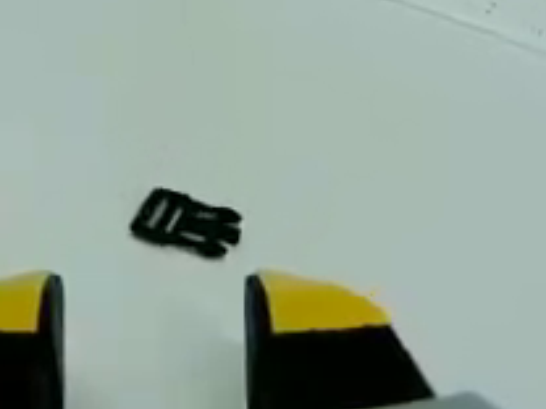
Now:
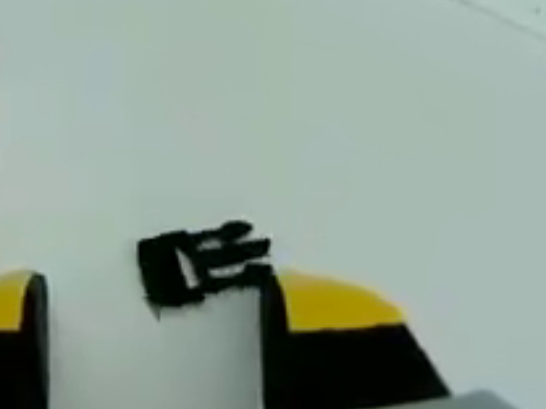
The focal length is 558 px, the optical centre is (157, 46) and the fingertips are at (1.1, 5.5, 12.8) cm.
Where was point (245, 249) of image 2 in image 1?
[235, 232]
